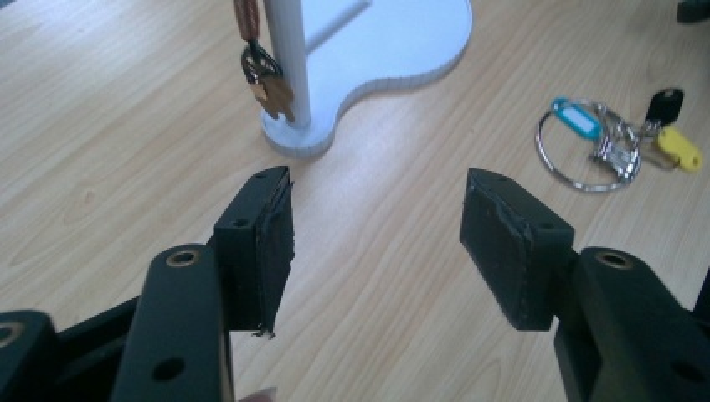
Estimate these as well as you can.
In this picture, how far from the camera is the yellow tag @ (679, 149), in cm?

It's roughly 30.3 cm from the lens.

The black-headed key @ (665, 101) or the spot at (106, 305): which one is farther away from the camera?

The black-headed key @ (665, 101), by depth.

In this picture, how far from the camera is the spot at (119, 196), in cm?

Roughly 26.5 cm from the viewpoint.

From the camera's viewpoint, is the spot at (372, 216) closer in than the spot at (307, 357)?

No

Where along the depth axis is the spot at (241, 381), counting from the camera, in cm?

Maybe 22.7 cm.

